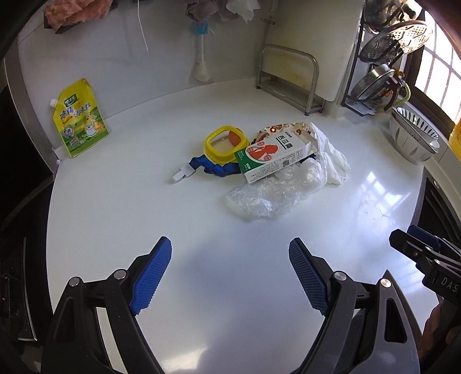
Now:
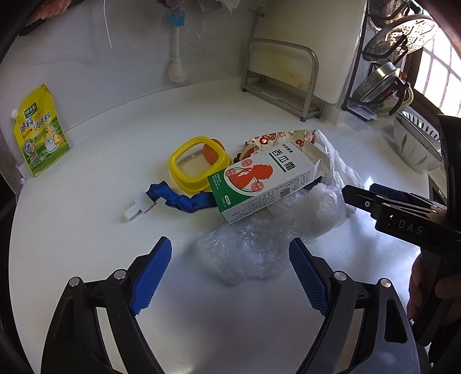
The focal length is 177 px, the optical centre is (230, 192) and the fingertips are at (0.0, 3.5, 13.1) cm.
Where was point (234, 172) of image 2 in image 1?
[252, 149]
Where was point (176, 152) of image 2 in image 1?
[210, 135]
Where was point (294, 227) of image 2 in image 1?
[292, 187]
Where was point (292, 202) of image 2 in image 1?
[291, 170]
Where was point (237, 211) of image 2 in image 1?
[254, 174]
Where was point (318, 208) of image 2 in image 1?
[308, 173]
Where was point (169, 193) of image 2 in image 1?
[207, 162]
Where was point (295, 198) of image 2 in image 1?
[293, 168]
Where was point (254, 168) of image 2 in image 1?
[266, 146]
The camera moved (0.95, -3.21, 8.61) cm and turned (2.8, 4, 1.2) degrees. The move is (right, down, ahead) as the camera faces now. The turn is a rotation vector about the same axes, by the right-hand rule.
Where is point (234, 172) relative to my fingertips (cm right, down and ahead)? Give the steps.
In image 1: (252, 149)
Lens distortion: too large to triangulate
Estimated depth ≈ 17.5 cm
Right of the camera = (x - centre x) · depth / focal length = (234 - 230) · 17.5 / 177 = 0.4 cm
Down from the camera = (y - centre y) · depth / focal length = (172 - 192) · 17.5 / 177 = -2.0 cm
Offset = (right, down, depth) - fingertips = (0.4, -2.0, 17.5) - (0.0, 3.5, 13.1) = (0.4, -5.5, 4.4) cm
Would the fingertips close on that exact spot? no
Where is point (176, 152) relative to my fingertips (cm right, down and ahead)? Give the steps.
In image 1: (210, 135)
Lens distortion: small
Corrected for the turn = (210, 135) rotated by (-2.8, -4, -1.2) degrees = (197, 144)
Shift in x = 197 - 176 = 21 px
Pixels from centre = 197 - 230 = -33 px
Depth = (focal length · move right - pixels from centre · move ahead) / shift = (177 · 0.95 - (-33) · 8.61) / 21 = (168.15 - (-284.13)) / 21 = 452.28 / 21 = 21.5 cm
Right of the camera ≈ -6.9 cm
Down from the camera ≈ -5.2 cm
Offset = (right, down, depth) - fingertips = (-6.9, -5.2, 21.5) - (0.0, 3.5, 13.1) = (-6.9, -8.7, 8.4) cm
Would the fingertips close on that exact spot? no
